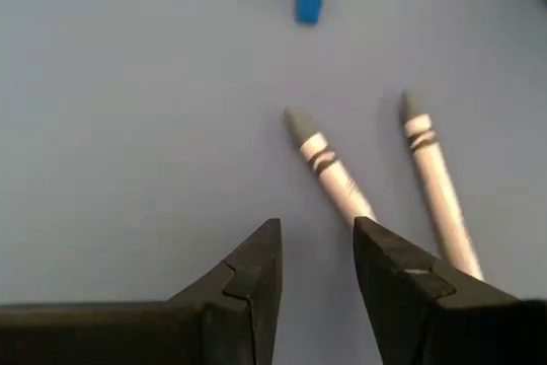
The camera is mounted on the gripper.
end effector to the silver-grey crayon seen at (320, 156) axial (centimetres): 1.9
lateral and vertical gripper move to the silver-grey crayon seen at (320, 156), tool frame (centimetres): 0.2 to the right, 2.2 up
